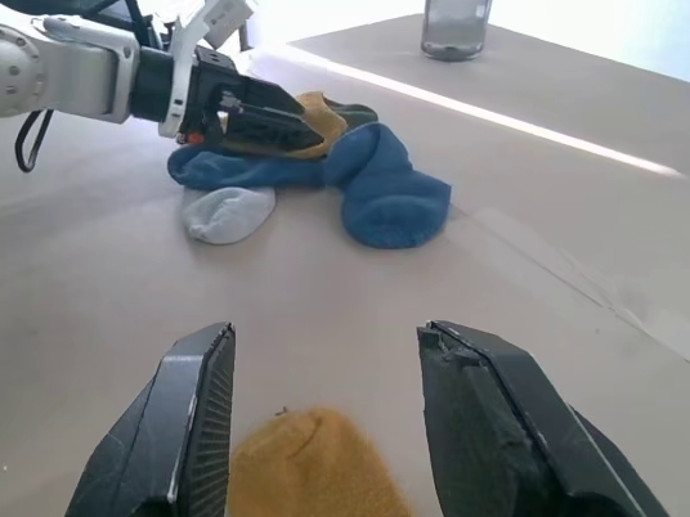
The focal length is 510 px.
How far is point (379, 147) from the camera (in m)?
0.390
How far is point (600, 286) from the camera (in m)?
0.328
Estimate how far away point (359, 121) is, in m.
0.467
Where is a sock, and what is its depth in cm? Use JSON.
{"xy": [227, 215], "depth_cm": 38.6}
